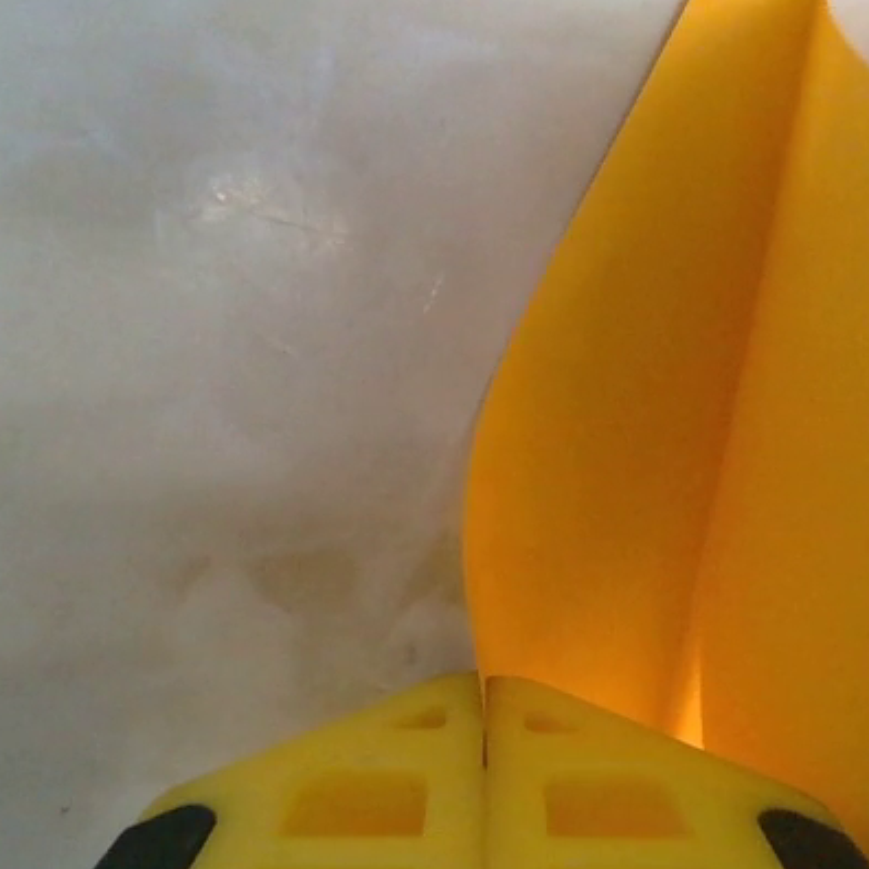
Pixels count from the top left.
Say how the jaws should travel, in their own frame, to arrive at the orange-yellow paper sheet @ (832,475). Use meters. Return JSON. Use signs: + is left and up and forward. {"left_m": -0.030, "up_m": 0.034, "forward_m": -0.005}
